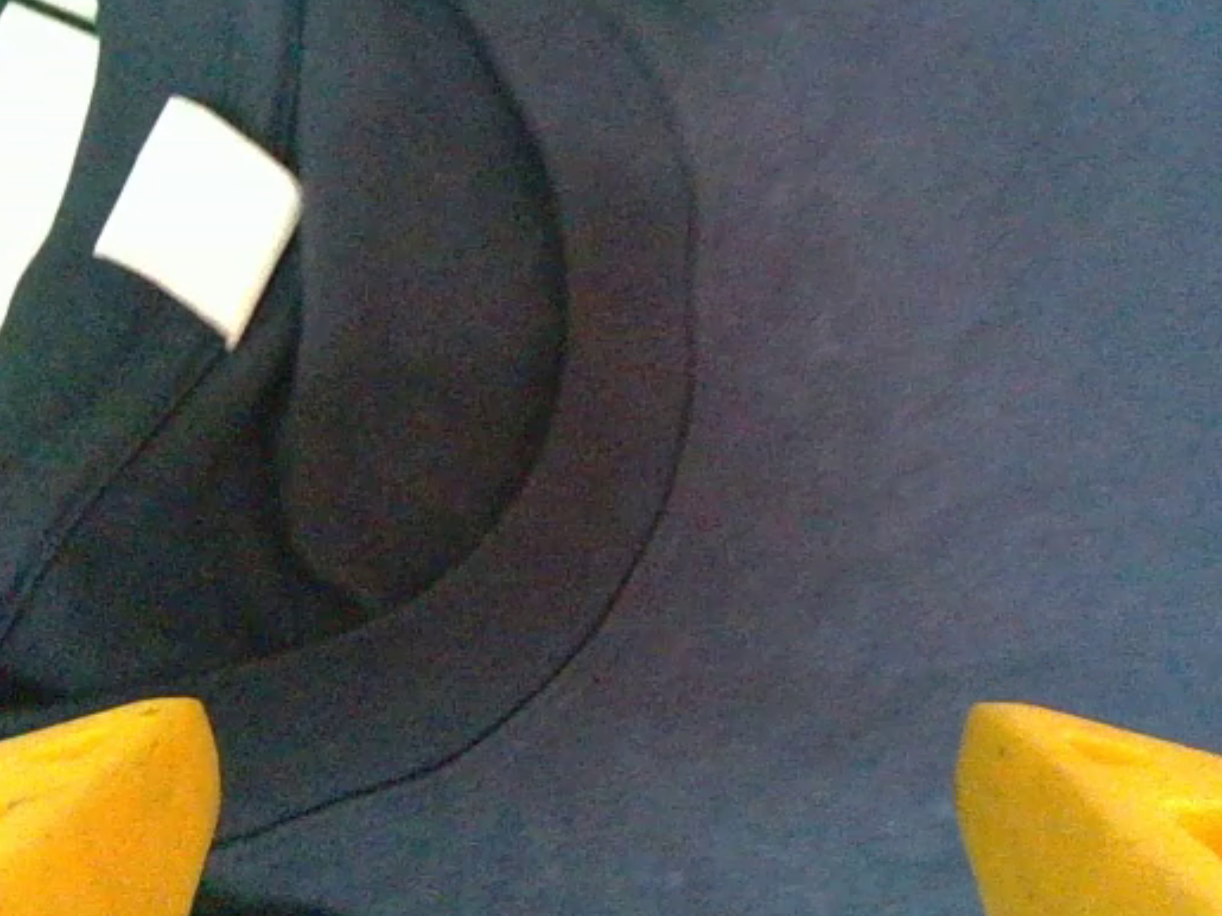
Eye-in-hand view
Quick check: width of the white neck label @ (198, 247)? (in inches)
1.0 in.
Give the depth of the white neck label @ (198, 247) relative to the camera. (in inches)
5.6 in.
